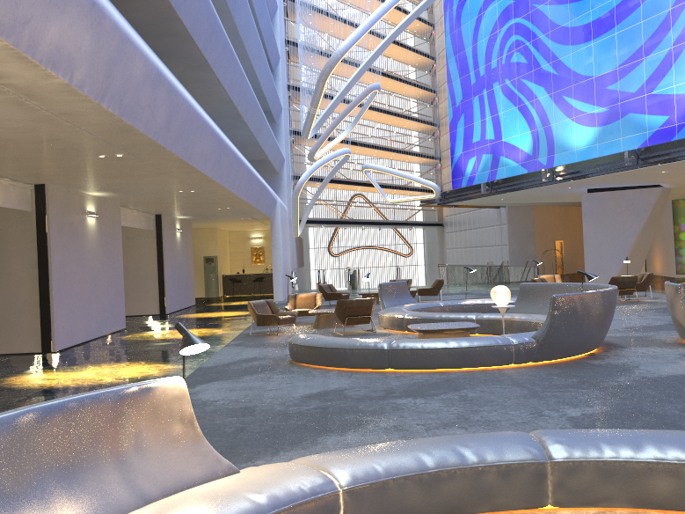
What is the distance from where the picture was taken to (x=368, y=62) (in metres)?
28.3

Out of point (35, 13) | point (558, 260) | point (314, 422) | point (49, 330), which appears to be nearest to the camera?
point (35, 13)

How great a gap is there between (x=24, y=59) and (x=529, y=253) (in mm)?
42125

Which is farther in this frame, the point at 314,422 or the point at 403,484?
the point at 314,422

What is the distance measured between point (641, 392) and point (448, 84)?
3470 centimetres

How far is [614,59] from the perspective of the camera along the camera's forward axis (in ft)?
94.0

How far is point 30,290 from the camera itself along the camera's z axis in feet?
51.7

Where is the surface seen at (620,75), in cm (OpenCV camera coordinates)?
(1007, -658, 2838)

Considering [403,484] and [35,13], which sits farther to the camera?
[35,13]

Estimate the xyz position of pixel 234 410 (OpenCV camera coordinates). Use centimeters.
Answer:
(-120, 171, 867)

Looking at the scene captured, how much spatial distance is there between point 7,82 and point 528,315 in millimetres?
10116

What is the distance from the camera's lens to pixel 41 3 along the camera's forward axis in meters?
6.36

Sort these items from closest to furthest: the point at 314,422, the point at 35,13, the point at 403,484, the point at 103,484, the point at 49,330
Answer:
the point at 103,484 < the point at 403,484 < the point at 35,13 < the point at 314,422 < the point at 49,330

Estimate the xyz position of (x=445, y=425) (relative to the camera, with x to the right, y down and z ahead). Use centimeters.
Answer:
(98, 160, 745)

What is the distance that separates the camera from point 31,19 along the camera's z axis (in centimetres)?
629

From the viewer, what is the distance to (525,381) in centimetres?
974

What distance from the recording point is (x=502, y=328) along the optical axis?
14.7m

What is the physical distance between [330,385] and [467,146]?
31.3 m

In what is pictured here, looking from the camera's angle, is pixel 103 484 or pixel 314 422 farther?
pixel 314 422

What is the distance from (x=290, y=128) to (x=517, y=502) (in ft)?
134

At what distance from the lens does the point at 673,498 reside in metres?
4.67

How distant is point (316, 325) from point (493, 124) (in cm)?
2184

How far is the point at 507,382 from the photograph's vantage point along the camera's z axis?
9734mm
